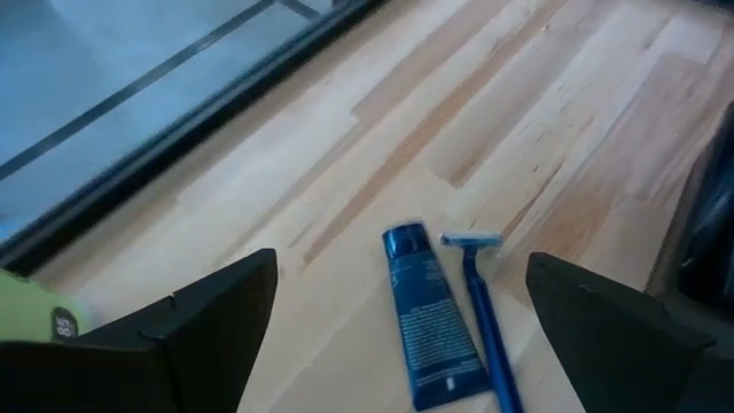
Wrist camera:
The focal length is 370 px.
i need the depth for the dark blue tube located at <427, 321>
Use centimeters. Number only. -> 21.0
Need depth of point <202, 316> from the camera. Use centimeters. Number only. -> 6.8
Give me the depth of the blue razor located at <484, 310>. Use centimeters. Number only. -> 22.3
